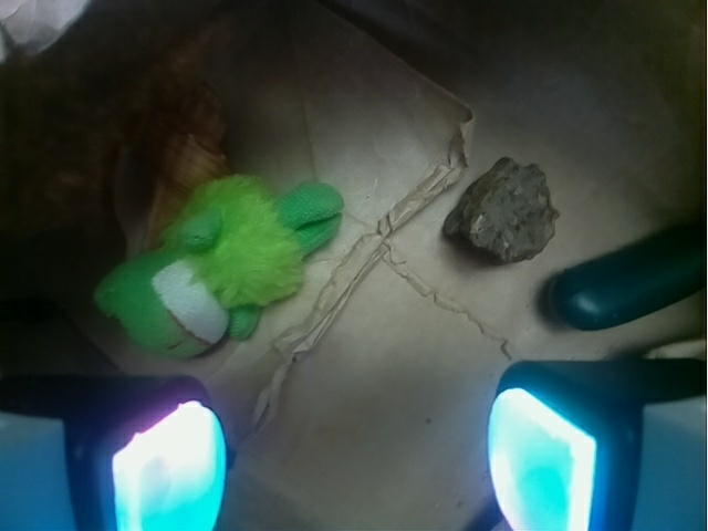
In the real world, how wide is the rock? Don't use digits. Thirty-two millimetres.
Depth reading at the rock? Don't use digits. One hundred thirteen millimetres.
